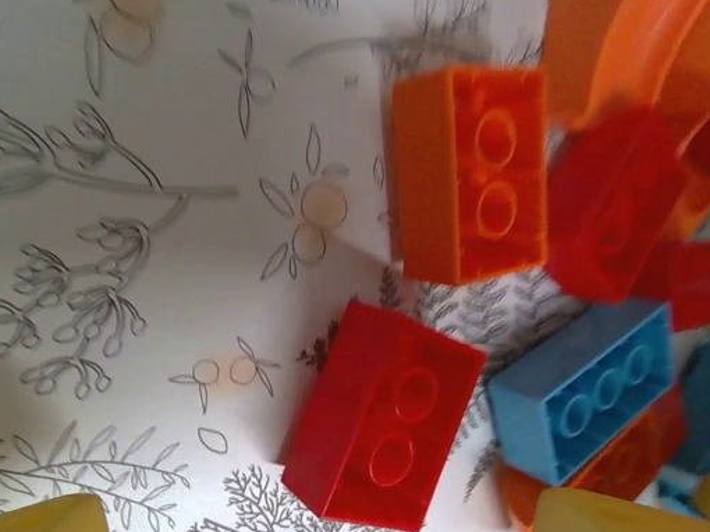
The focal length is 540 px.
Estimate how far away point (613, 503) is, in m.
0.083
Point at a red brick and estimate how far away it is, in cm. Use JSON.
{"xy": [383, 411], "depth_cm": 12.3}
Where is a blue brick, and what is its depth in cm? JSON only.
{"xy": [585, 386], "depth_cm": 16.4}
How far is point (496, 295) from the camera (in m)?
0.166
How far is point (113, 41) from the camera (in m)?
0.101
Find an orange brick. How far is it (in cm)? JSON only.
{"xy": [469, 170], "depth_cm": 12.6}
